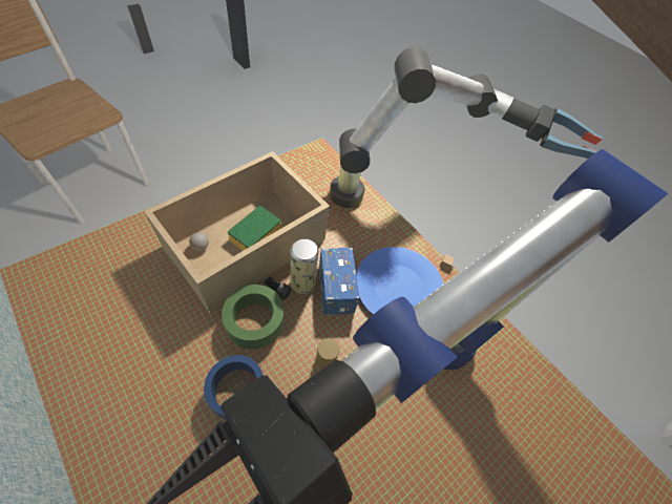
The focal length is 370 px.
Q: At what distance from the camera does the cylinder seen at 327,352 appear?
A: 65.9 centimeters
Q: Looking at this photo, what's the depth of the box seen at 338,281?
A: 72.2 centimeters
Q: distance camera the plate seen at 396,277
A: 82.0 centimeters
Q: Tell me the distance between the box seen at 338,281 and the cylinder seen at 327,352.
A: 13.8 centimeters
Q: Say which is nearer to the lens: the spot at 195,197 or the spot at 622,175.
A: the spot at 622,175
